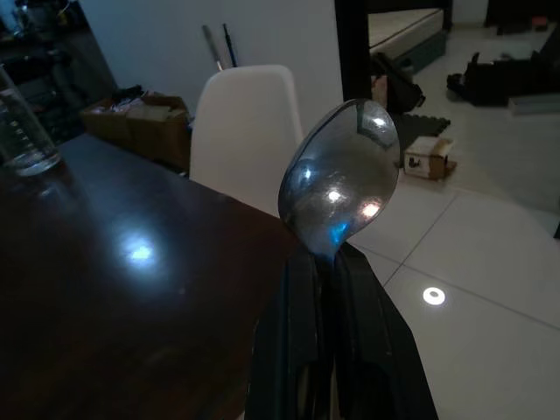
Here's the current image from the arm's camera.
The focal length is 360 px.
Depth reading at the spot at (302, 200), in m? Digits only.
0.108
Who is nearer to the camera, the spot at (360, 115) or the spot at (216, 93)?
spot at (360, 115)
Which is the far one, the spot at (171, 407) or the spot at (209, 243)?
spot at (209, 243)
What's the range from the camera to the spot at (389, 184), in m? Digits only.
0.114
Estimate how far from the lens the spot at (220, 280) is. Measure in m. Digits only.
0.328
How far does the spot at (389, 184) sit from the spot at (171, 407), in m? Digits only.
0.214
